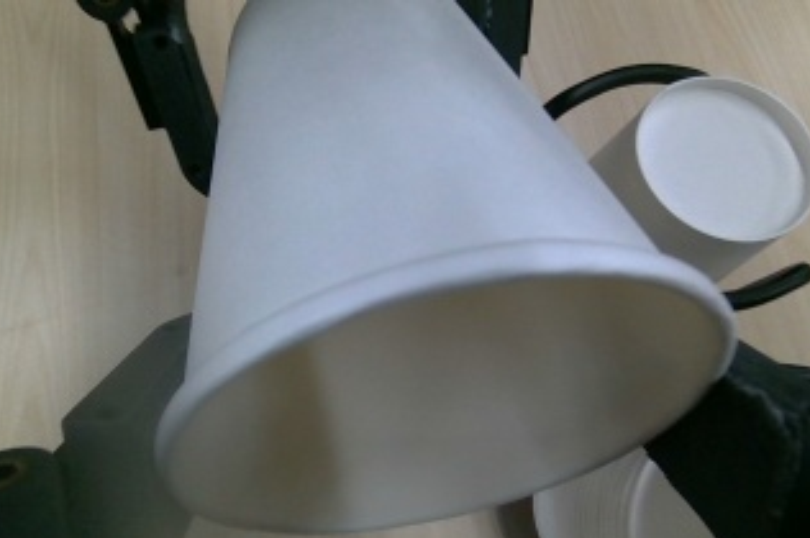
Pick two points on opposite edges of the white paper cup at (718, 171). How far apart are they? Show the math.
Real span: about 5.3 cm
Endpoints: (651, 101), (778, 235)
Span in the image = sqrt((778 - 651)^2 + (235 - 101)^2) = 185 px
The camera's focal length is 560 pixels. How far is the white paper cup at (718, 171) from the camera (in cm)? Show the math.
Distance from the camera = focal length * real span / span in the image = 560 * 5.3 / 185 = 16.0 cm
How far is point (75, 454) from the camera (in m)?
0.063
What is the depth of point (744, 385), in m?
0.069
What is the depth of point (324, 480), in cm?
9.1
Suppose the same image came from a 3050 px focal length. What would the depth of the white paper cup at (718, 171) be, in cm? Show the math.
Distance from the camera = focal length * real span / span in the image = 3050 * 5.3 / 185 = 87.4 cm
